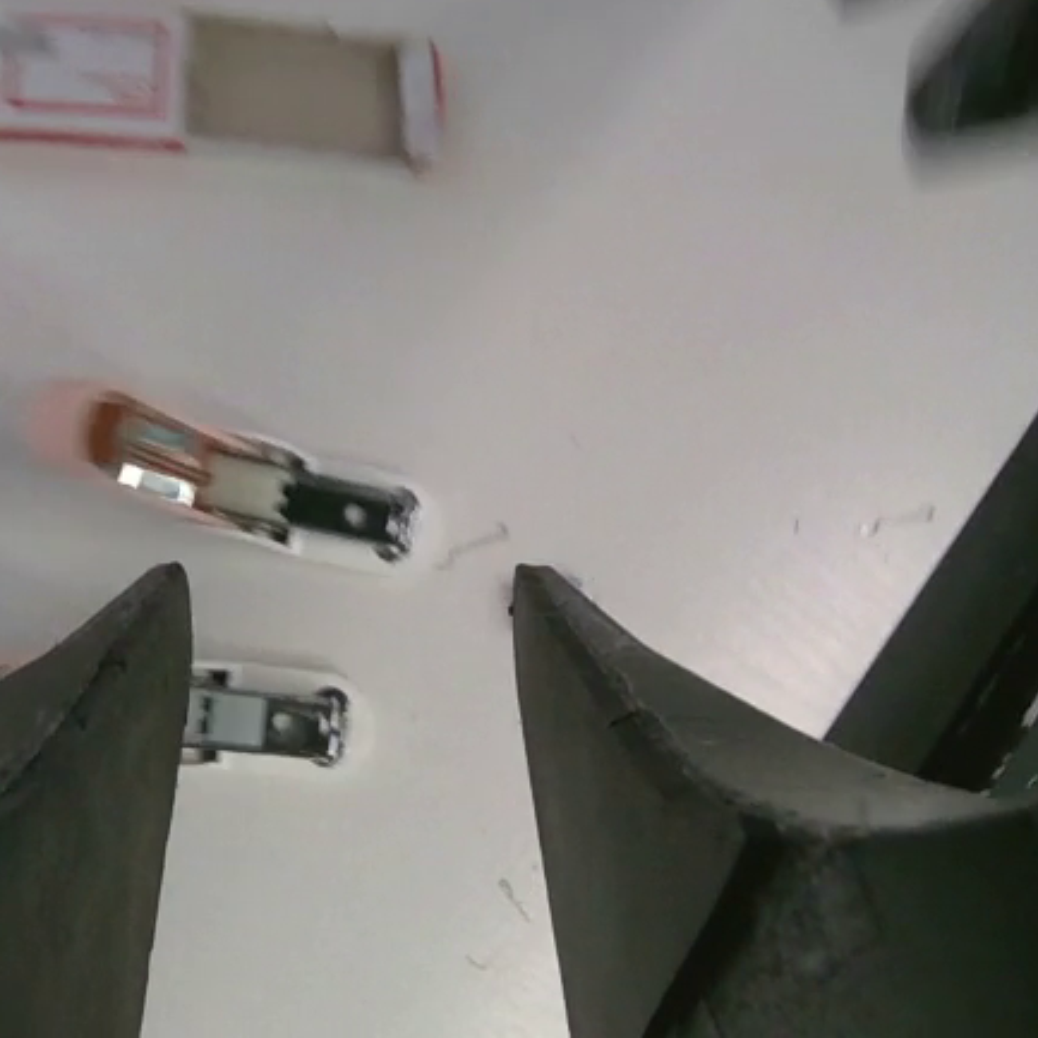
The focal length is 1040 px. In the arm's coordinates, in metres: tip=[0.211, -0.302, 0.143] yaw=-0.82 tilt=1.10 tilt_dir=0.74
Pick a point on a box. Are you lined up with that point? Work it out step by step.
Box: pixel (56, 73)
Spot straight below the gripper: (341, 640)
Offset right in the picture ≈ -0.079 m
Offset up in the picture ≈ 0.152 m
Picture right, in the arm's axes = (cos(yaw), sin(yaw)) = (cos(-0.82), sin(-0.82)) = (0.682, -0.731)
Picture up, in the arm's axes = (-sin(yaw), cos(yaw)) = (0.731, 0.682)
Move = offset right × picture right + offset up × picture up = -0.079 × (0.682, -0.731) + 0.152 × (0.731, 0.682) = (0.057, 0.161) m
Goal = tip + move = (0.211, -0.302) + (0.057, 0.161) = (0.268, -0.141) m
Distance to move = √(0.057² + 0.161²) = 0.171 m
Lined up (within 0.02 m)? 0.171 ≥ 0.02, so no
